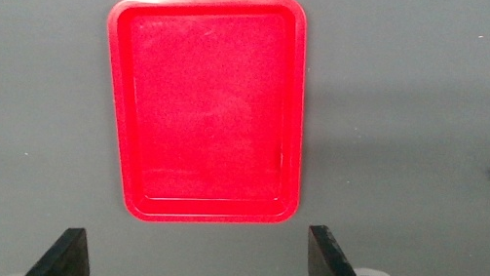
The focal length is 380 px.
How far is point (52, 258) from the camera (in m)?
0.12
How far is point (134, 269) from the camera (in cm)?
63.3
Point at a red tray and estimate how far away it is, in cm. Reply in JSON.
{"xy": [207, 69], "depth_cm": 54.0}
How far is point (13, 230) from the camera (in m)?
0.62
